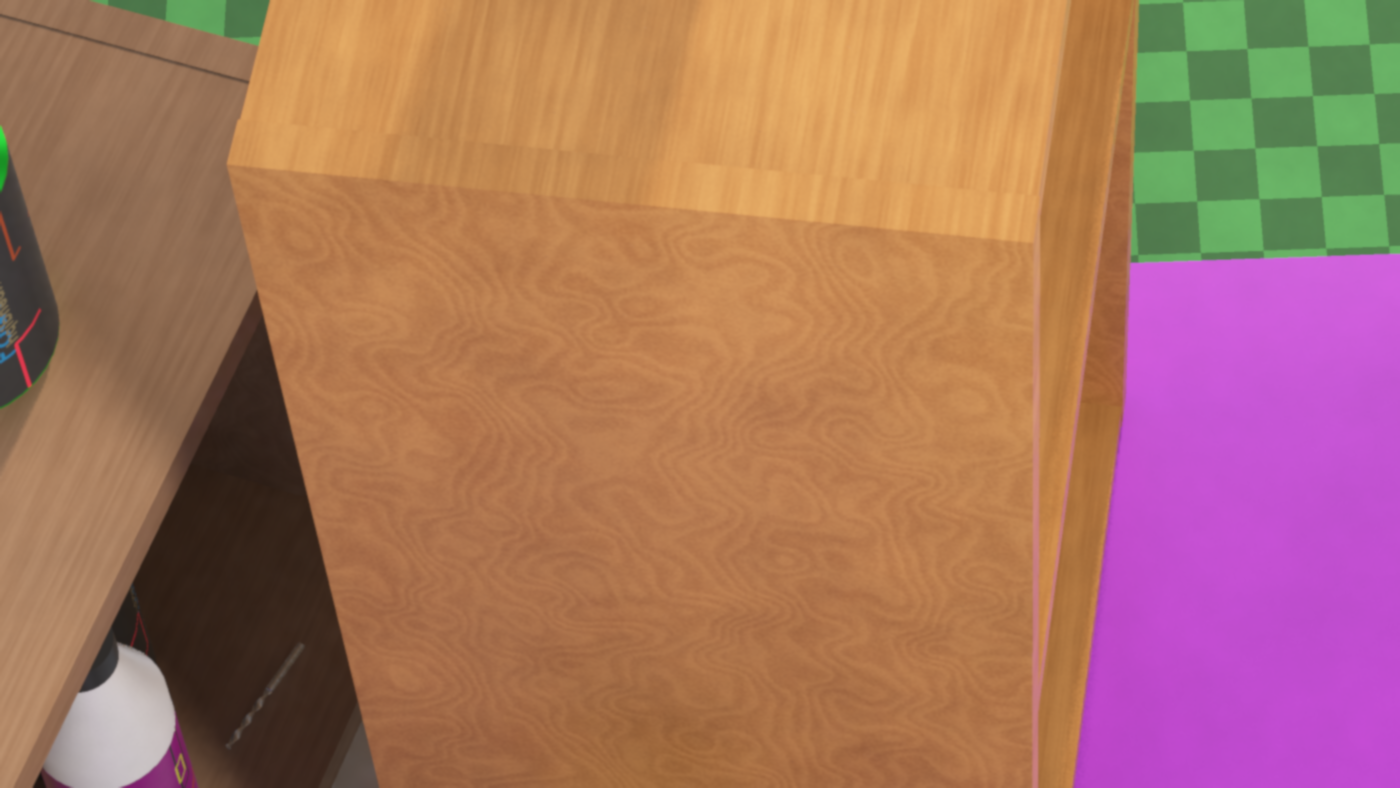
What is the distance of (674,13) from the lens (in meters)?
1.397

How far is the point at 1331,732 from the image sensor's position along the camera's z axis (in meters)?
1.942

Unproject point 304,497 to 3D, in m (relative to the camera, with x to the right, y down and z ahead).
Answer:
(-0.165, 0.043, 2.010)

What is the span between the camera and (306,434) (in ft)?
4.918

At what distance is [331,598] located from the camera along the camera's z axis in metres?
1.983

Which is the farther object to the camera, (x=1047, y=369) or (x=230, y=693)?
(x=230, y=693)

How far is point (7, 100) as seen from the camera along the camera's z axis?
5.746 feet

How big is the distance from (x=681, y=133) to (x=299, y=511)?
66.5cm

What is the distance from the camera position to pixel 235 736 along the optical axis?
194.9cm

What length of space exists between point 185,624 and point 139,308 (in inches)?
12.13

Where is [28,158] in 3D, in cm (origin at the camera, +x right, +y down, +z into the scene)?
(-24.2, -8.5, 173.7)

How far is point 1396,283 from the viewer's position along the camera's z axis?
80.91 inches

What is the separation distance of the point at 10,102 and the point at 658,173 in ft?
1.492

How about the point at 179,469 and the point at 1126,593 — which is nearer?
the point at 179,469

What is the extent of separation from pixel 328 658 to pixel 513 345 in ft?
1.821

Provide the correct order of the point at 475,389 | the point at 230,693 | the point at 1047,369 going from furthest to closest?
the point at 230,693 → the point at 1047,369 → the point at 475,389

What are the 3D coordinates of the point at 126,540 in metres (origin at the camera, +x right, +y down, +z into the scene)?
(-0.196, 0.050, 1.649)

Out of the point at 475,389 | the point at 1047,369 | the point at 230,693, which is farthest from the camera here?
the point at 230,693

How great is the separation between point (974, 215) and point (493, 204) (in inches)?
5.41

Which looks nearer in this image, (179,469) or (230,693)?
(179,469)

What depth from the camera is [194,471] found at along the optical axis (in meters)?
2.020

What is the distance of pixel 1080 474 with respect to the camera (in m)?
1.994

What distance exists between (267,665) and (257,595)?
3.4cm
